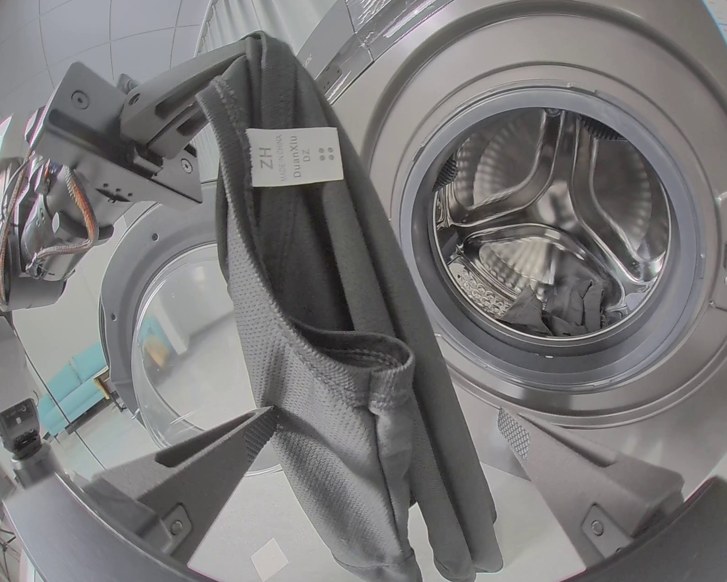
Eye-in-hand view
From where the picture was taken, the point at (540, 317) is about twenty-eight centimetres away.
The image puts the point at (228, 329) at a depth of twenty-eight centimetres.
The point at (474, 205) and the point at (549, 390) sit about forty-one centimetres from each other.
In this image, the depth of the point at (435, 148) is roughly twenty-one centimetres.
